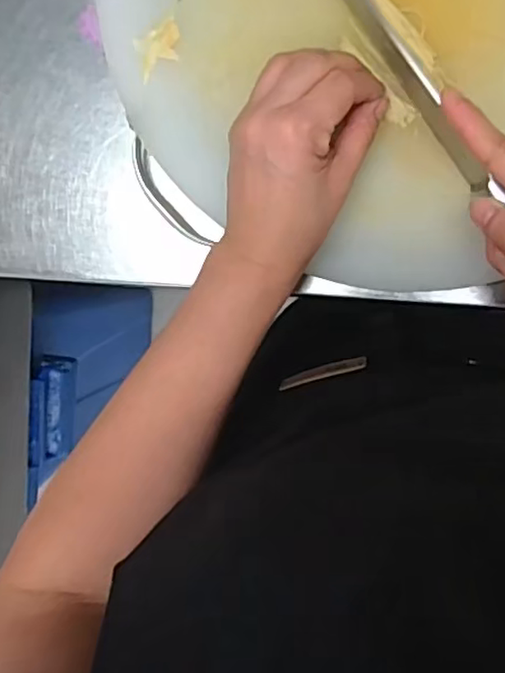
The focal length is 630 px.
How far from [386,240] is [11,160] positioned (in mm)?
247

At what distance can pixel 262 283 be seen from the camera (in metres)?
0.333

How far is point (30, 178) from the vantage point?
41.8 centimetres

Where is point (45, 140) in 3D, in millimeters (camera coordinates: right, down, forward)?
(-131, -128, 414)

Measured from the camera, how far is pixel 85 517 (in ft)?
1.019

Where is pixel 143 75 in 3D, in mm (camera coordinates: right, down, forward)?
(-64, -158, 377)

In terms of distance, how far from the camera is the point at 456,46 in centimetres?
33.5

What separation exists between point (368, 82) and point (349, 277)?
114mm

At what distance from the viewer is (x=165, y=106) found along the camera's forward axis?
1.244 ft

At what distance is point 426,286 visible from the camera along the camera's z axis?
1.232 ft

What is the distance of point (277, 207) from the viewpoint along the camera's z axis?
32.0 cm

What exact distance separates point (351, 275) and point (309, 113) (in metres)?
0.114

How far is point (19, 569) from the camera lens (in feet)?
1.000

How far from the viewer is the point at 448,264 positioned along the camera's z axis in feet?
1.203

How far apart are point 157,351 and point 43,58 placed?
8.42 inches

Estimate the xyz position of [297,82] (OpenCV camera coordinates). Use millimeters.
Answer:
(24, -129, 311)

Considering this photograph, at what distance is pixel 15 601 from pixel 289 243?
20.6cm
